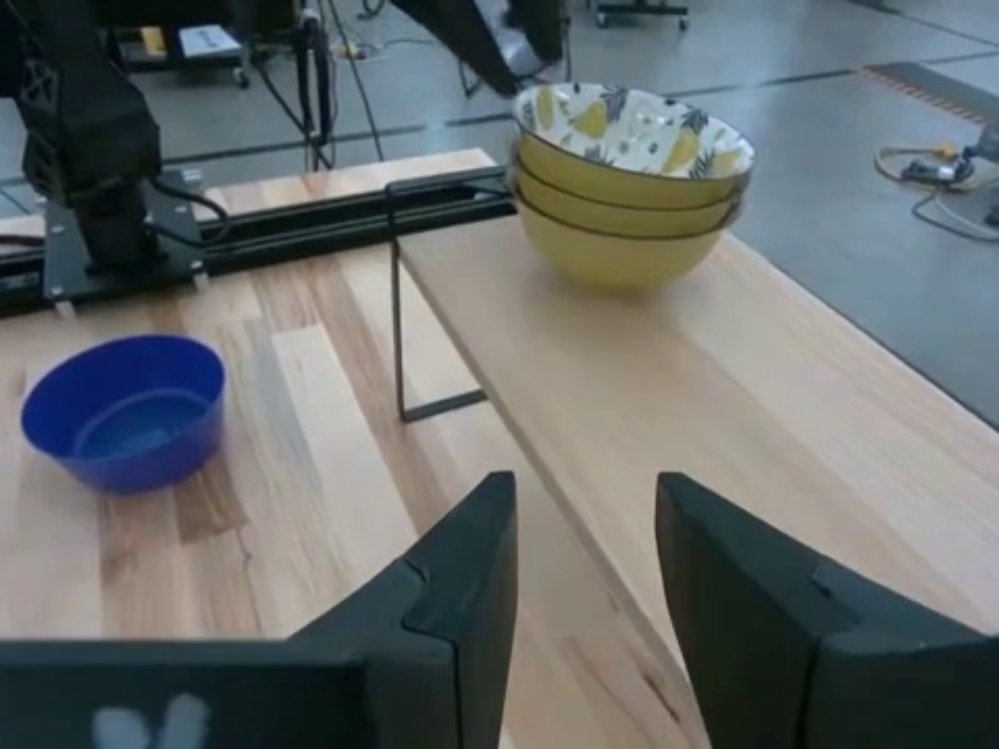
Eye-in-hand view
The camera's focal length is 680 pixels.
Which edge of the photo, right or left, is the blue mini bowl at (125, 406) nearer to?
left

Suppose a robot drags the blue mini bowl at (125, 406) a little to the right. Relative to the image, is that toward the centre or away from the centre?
toward the centre

